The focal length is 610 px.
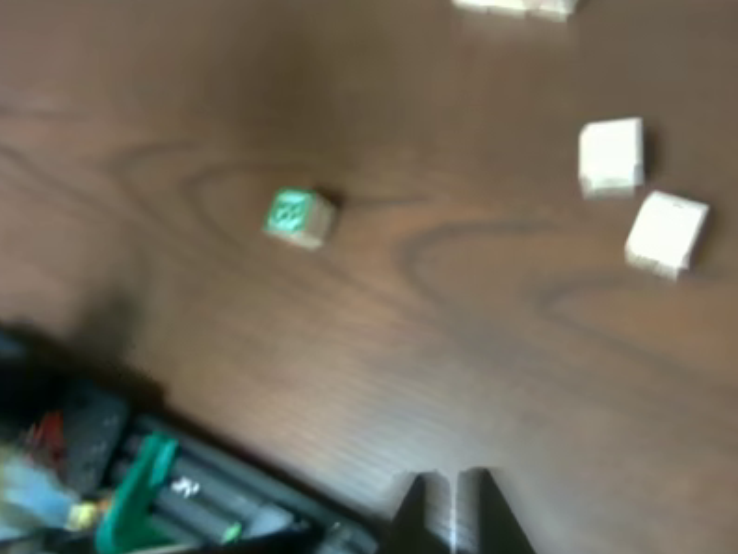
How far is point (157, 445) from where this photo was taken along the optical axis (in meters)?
0.423

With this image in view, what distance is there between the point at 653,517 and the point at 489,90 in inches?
11.36

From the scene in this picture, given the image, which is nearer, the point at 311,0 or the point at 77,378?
the point at 77,378

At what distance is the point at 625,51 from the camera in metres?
0.376

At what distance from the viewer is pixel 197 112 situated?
53.8 centimetres

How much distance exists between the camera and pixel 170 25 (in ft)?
1.930

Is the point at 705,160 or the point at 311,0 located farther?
the point at 311,0

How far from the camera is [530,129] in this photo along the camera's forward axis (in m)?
0.391

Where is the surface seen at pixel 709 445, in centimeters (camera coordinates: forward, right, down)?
(29.3, 17.8, 8.8)

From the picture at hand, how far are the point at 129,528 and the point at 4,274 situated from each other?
30.6 centimetres

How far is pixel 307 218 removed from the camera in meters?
0.416

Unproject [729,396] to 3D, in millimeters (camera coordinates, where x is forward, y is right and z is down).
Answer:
(294, 190, 63)

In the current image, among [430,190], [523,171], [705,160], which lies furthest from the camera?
[430,190]

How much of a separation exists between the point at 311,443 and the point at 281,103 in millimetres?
268

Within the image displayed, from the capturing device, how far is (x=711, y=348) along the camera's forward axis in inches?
12.02

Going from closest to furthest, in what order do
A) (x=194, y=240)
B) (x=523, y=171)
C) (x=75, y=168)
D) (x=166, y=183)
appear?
(x=523, y=171), (x=194, y=240), (x=166, y=183), (x=75, y=168)

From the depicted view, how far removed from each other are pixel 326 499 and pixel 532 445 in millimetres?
137

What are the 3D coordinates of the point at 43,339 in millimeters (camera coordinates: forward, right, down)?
(545, -272, 53)

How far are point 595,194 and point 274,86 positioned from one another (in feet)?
0.922

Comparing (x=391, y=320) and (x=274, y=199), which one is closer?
(x=391, y=320)

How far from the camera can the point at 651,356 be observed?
0.318 meters

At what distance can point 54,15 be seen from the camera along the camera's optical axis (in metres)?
0.677

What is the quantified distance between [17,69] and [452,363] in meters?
0.581
